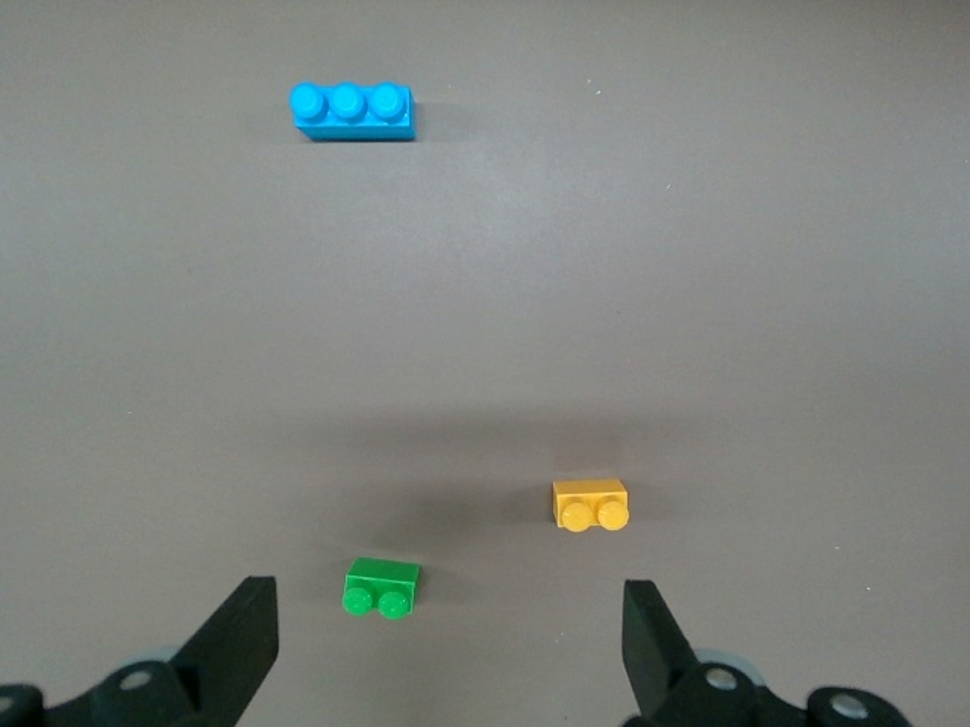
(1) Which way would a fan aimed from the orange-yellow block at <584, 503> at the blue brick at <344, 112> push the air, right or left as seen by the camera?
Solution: left
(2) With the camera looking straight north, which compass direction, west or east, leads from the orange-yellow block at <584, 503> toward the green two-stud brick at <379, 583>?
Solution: west
